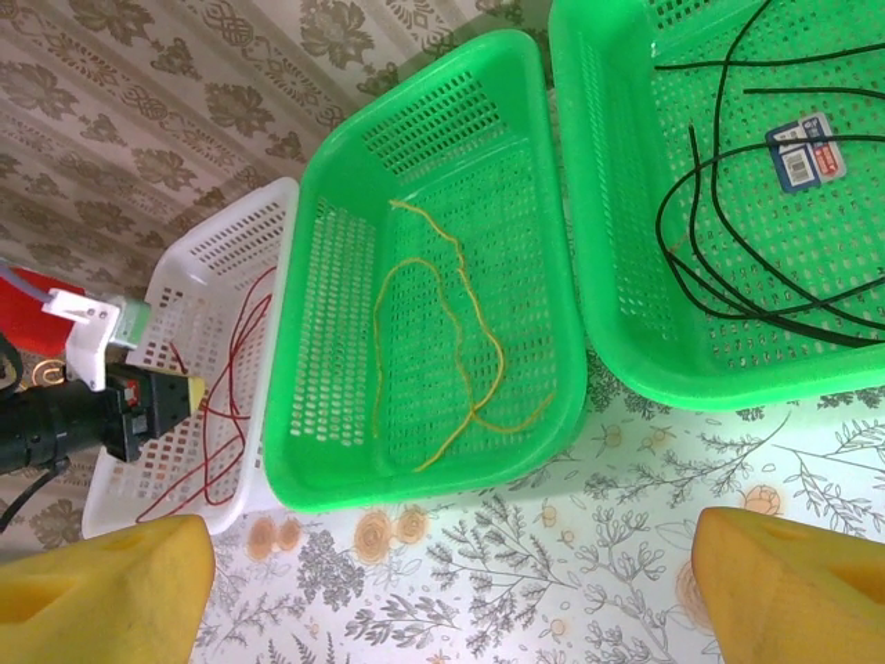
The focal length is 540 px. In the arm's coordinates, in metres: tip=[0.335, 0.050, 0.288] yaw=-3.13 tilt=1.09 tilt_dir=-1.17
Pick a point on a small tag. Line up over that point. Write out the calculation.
Small tag: at (809, 165)
Spot straight below the gripper: (747, 602)
Gap right in the image ≈ 0.106 m
Gap up in the image ≈ 0.247 m
Image right, in the arm's axes = (cos(yaw), sin(yaw)) = (cos(-3.13), sin(-3.13)) = (-1.000, -0.012)
Image up, in the arm's axes = (-sin(yaw), cos(yaw)) = (0.012, -1.000)
Move = gap right * image right + gap up * image up = 0.106 * (-1.000, -0.012) + 0.247 * (0.012, -1.000) = (-0.103, -0.248) m
Target = tip + move = (0.335, 0.050) + (-0.103, -0.248) = (0.232, -0.198) m
Distance to move = sqrt((-0.103)^2 + (-0.248)^2) = 0.269 m
Lined up before the move (within 0.02 m)? 0.269 >= 0.02, so no
